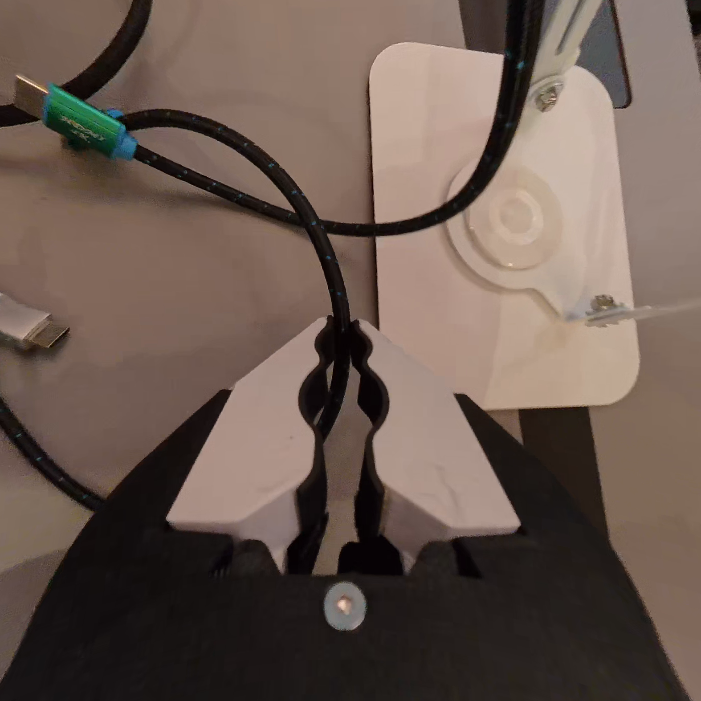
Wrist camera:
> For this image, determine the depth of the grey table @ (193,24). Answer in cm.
20.9
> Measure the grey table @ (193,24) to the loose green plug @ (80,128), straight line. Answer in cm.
10.7
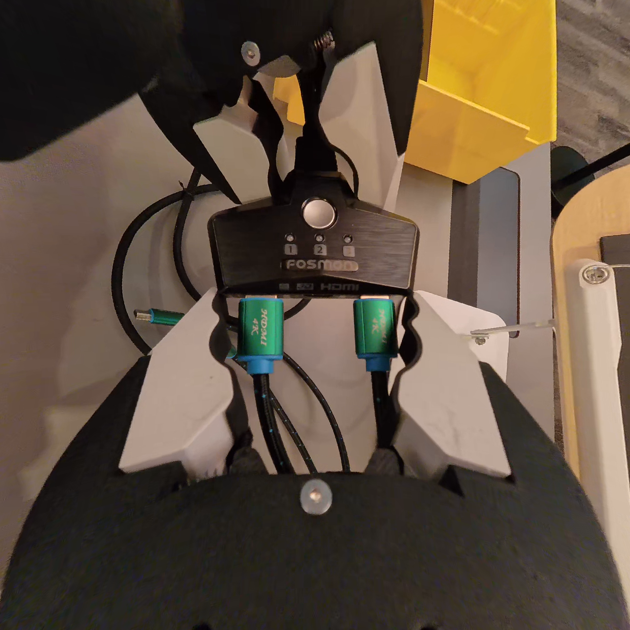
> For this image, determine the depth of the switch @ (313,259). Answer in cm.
11.7
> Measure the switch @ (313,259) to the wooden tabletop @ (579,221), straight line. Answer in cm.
19.2
